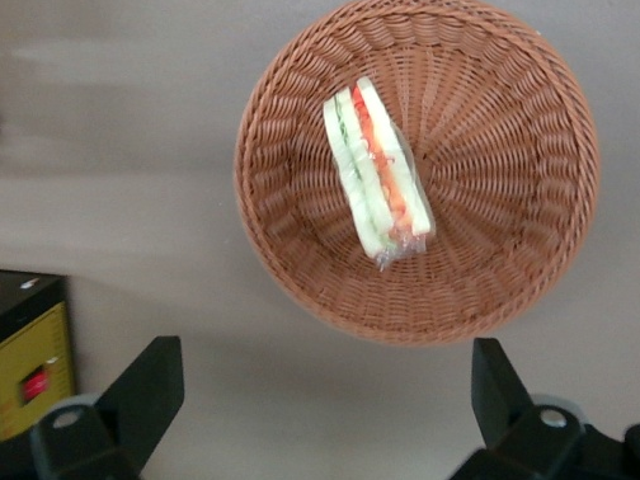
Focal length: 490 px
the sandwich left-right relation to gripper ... Right.
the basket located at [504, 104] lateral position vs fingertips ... Right: 5.1 inches.
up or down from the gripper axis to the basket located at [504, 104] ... Up.
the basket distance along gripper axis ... 10.6 inches.
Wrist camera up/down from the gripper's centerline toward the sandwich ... Up.
